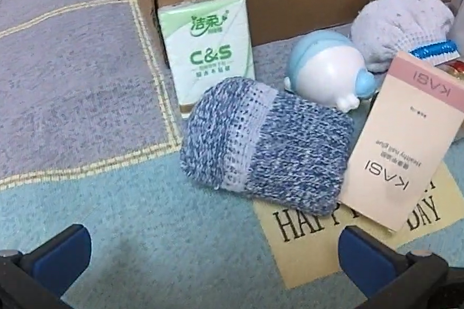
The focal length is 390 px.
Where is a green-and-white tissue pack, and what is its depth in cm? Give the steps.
Location: (206, 33)
Edges: (169, 63), (250, 43)
Span in pixels = √((250 - 169)² + (63 - 43)²) = 83 px
Actual span ≈ 4.5 cm
Depth = focal length · actual span / span in pixels = 390 · 4.5 / 83 = 21.1 cm
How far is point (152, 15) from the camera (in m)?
0.213
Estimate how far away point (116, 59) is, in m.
0.256
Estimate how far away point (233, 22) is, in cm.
20.0
